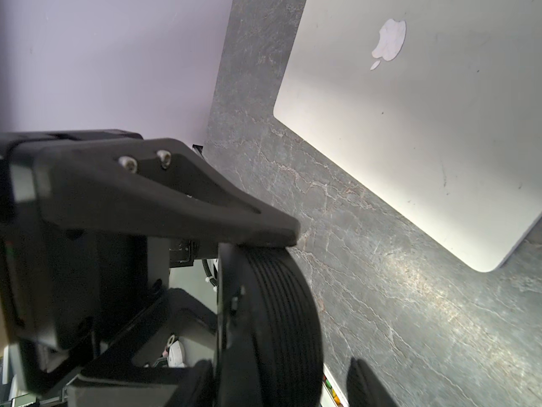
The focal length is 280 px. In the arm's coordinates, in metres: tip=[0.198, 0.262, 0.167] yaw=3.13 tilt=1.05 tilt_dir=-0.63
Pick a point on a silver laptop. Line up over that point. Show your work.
Silver laptop: pixel (462, 109)
Where the gripper would land: (279, 378)
Error right in the picture ≈ -0.001 m
Error up in the picture ≈ 0.123 m
Picture right, in the arm's axes = (cos(yaw), sin(yaw)) = (cos(3.13), sin(3.13)) = (-1.000, 0.012)
Picture up, in the arm's axes = (-sin(yaw), cos(yaw)) = (-0.012, -1.000)
Move = error right × picture right + error up × picture up = -0.001 × (-1.000, 0.012) + 0.123 × (-0.012, -1.000) = (0.000, -0.123) m
Target = tip + move = (0.198, 0.262) + (0.000, -0.123) = (0.198, 0.139) m
Distance to move = √(0.000² + (-0.123)²) = 0.123 m
Lined up before moving (within 0.02 m)? 0.123 ≥ 0.02, so no
